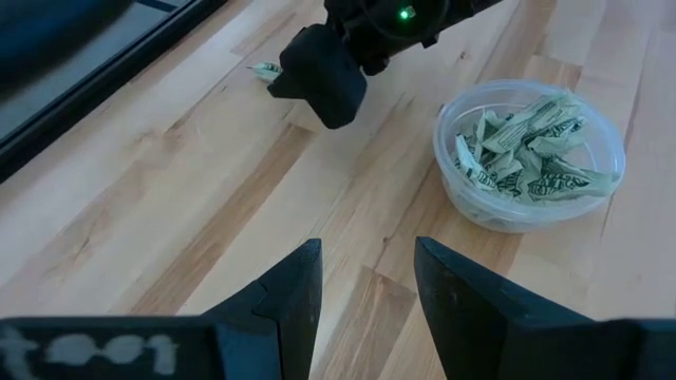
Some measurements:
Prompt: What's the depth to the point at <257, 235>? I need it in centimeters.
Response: 24.9 cm.

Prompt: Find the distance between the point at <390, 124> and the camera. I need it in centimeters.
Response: 29.3 cm.

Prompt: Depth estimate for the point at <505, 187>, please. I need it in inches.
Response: 8.0 in.

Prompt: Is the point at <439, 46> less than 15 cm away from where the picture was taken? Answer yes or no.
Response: No.

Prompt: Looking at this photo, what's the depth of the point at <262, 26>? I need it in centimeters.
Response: 39.2 cm.

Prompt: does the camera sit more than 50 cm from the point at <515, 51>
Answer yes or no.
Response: No.

